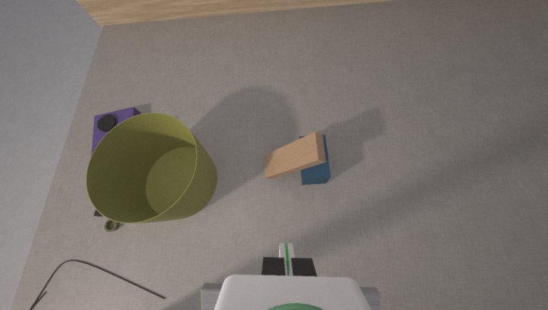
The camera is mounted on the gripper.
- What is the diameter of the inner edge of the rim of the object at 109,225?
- About 0.024 m
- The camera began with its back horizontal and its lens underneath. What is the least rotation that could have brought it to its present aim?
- About 20°
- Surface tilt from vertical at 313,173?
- About 90°
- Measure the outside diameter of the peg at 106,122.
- About 0.054 m
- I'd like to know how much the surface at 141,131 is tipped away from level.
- About 85°
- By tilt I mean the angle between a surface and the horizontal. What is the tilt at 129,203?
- About 84°
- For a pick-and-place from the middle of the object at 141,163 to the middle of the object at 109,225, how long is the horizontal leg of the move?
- About 0.202 m
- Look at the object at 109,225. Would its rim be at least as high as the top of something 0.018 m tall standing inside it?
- No
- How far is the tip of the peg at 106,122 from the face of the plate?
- About 0.007 m
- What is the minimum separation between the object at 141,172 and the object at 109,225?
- About 0.084 m
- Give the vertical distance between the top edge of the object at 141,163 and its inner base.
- About 0.164 m
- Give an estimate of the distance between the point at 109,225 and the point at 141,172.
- About 0.157 m
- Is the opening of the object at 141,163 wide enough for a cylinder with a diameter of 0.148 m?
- Yes
